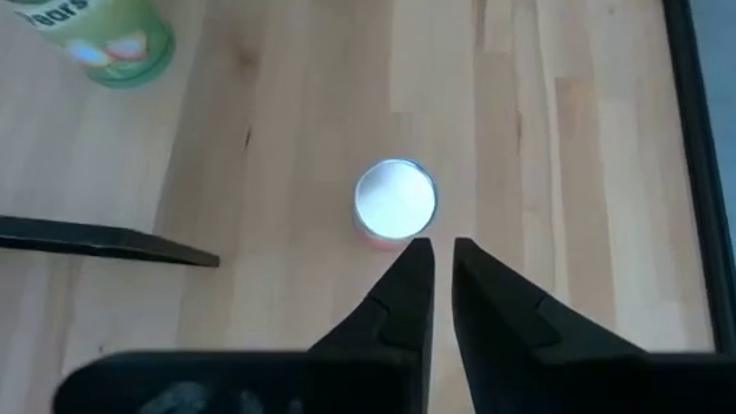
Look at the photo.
Operator question: how far should I jog the arm left/right and up/down to center on the green can at (93, 15) (centimetres)? Count right and down as positive. Answer: -17.4, -5.9
Forward distance along the approach axis, fingertips to the green can at (93, 15) (centimetres)? Answer: 15.9
